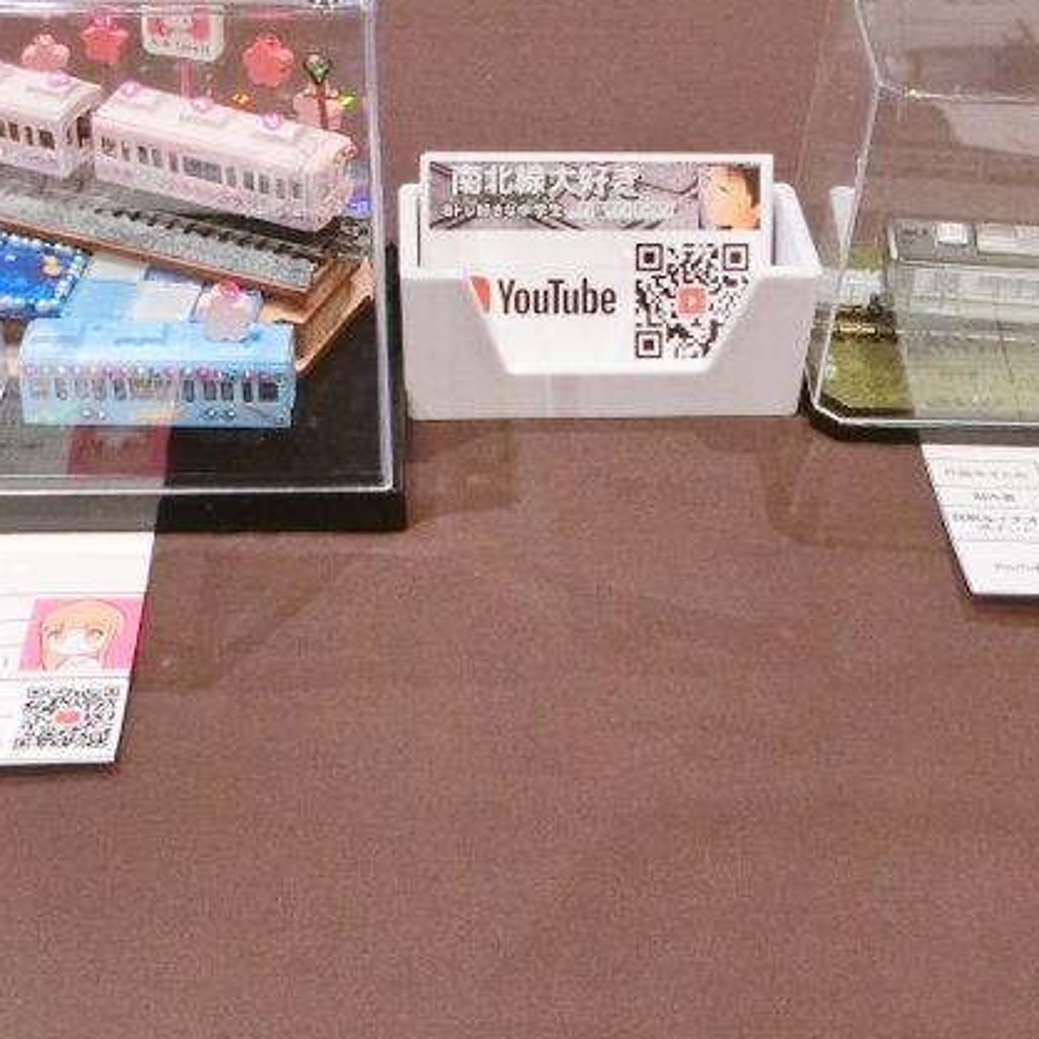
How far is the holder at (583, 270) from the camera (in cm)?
46.4
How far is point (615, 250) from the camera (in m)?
0.472
